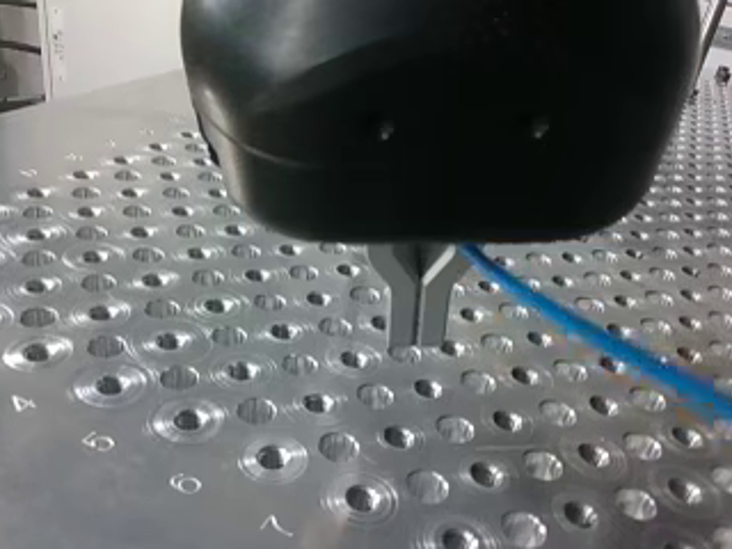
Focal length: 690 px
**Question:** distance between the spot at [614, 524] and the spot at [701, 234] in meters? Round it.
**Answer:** 0.18 m.

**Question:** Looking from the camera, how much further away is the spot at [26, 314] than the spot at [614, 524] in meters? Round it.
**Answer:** 0.03 m.

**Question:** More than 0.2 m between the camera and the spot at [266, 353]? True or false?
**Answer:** False.

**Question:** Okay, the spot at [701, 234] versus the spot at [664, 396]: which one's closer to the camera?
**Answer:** The spot at [664, 396].

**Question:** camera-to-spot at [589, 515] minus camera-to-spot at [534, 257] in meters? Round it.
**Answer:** -0.10 m.

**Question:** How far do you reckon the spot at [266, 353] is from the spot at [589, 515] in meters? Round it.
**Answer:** 0.08 m.

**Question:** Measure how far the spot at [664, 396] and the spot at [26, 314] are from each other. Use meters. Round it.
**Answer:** 0.16 m.

